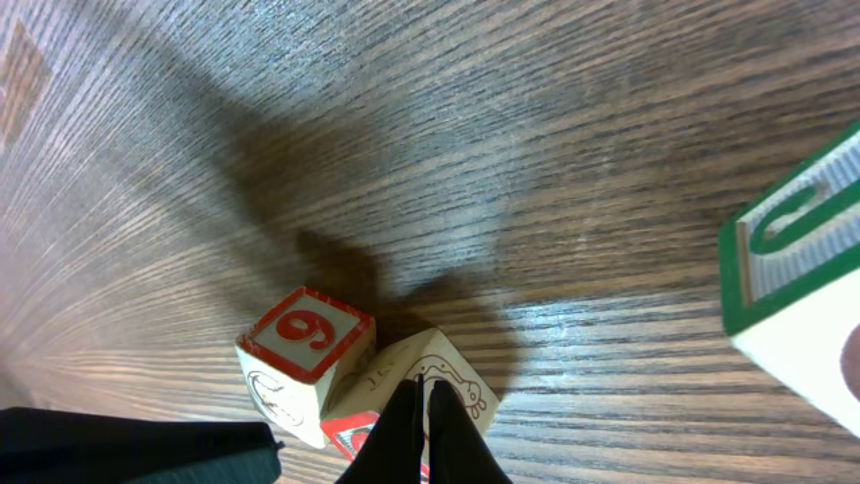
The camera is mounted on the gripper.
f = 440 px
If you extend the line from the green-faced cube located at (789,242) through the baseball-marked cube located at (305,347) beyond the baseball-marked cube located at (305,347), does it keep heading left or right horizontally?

left

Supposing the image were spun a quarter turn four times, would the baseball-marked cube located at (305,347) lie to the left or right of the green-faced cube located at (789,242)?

left

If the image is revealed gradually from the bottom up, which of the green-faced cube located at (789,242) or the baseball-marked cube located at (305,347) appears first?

the baseball-marked cube

